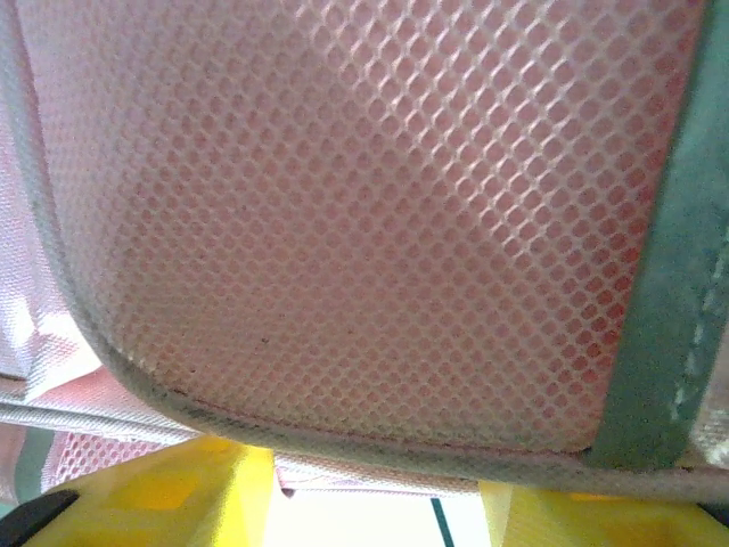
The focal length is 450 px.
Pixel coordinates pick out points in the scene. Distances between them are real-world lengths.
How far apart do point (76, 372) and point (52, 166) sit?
0.059 metres

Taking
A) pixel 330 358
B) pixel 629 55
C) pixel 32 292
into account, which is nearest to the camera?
pixel 629 55

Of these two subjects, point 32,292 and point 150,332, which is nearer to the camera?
point 150,332

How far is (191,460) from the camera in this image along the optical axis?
0.074 m

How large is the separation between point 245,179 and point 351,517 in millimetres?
176

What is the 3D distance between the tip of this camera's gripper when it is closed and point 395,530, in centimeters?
12.6

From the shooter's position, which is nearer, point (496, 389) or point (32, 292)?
point (496, 389)

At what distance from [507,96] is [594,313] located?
0.106 ft

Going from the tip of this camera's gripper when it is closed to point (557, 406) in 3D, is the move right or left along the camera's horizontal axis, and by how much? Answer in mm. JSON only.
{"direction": "right", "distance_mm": 27}

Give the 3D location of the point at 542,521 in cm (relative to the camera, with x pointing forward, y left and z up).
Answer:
(6.2, -2.5, -3.4)

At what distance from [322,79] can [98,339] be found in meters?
0.062

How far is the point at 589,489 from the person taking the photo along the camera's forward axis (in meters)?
0.067

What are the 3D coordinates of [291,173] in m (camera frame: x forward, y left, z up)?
(0.066, 0.011, 0.015)

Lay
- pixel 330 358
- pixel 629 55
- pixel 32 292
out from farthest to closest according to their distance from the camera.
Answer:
1. pixel 32 292
2. pixel 330 358
3. pixel 629 55

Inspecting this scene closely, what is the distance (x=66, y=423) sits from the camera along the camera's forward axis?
115 millimetres

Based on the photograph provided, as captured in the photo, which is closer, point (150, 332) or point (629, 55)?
point (629, 55)

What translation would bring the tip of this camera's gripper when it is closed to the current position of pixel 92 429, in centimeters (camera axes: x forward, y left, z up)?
(2.1, 7.1, -0.4)

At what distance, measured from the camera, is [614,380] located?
63 millimetres

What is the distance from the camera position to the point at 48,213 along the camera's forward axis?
0.079 metres

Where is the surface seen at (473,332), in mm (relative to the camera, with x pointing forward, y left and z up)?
(68, -16, -8)

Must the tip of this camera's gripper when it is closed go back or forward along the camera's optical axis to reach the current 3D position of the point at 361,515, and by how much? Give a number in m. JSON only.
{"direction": "forward", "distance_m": 0.101}

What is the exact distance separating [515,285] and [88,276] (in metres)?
0.073

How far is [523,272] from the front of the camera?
2.51 inches

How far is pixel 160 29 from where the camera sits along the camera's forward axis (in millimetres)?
62

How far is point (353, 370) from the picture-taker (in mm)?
74

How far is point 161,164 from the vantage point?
0.069m

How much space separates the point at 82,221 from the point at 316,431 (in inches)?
2.12
